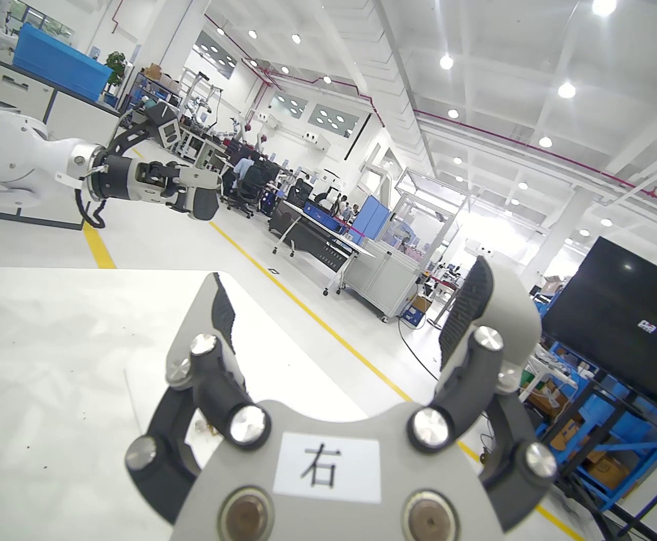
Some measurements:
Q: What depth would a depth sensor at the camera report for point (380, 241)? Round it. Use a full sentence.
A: Measured from the camera, point (380, 241) is 12 feet away.
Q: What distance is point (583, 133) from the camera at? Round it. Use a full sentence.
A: Point (583, 133) has a depth from the camera of 11 feet.
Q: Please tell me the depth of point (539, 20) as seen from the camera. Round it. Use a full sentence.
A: Along the camera's viewing axis, point (539, 20) is 8 feet out.
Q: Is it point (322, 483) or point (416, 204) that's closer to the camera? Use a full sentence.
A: Depth-wise, of point (322, 483) and point (416, 204), the nearer is point (322, 483).
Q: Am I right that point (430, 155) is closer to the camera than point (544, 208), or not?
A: No
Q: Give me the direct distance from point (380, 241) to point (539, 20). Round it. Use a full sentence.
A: distance from point (380, 241) to point (539, 20) is roughly 11 feet
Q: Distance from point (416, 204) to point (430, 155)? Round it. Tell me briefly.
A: Straight-line distance, point (430, 155) to point (416, 204): 13 feet.
